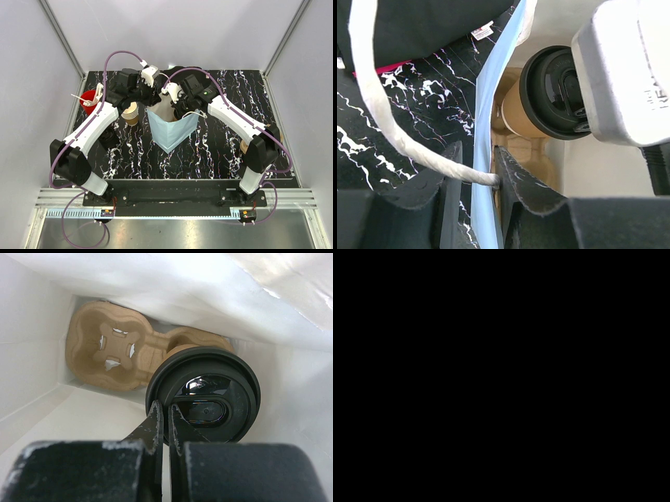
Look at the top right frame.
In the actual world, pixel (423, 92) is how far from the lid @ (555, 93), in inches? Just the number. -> 8.2
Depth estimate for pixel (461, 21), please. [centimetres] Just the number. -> 35.0
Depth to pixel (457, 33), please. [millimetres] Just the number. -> 356
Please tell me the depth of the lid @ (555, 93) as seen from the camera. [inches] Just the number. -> 9.5
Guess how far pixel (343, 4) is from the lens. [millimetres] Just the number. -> 307
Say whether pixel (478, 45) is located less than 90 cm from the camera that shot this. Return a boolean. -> True
